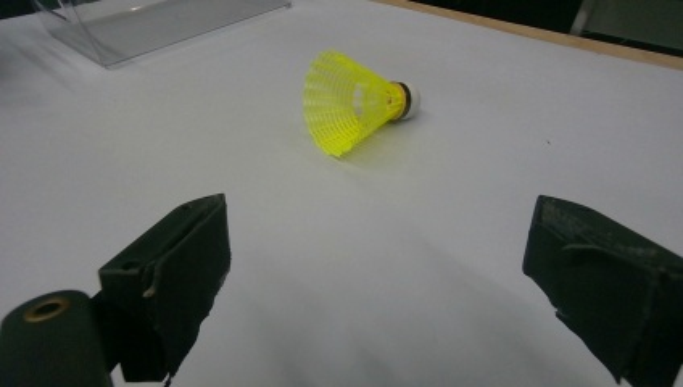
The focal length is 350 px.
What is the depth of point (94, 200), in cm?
20.8
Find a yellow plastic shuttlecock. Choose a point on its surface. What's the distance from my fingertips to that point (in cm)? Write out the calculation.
Where the fingertips would meet: pixel (368, 213), depth ≈ 11.2 cm
Yellow plastic shuttlecock: pixel (355, 100), depth ≈ 23.7 cm
Forward = object depth − fingertip depth = 23.7 − 11.2 = 12.5 cm
Right of the fingertips ≈ 0.1 cm
Down from the fingertips ≈ -6.9 cm
Straight-line distance = √(forward² + right² + down²) = √(12.5² + 0.1² + (-6.9)²) = 14.3 cm
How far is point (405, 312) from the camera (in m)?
0.153
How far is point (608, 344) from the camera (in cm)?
6.7
